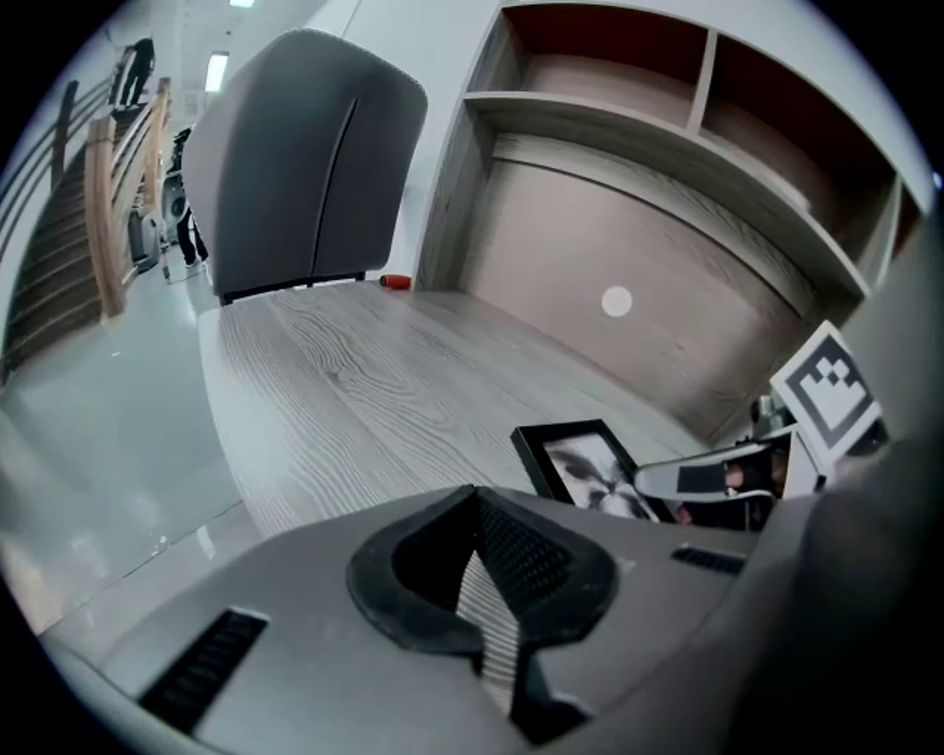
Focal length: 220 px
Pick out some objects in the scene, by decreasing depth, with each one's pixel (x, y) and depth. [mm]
1. red object: [388, 280]; 345 mm
2. black picture frame: [530, 443]; 167 mm

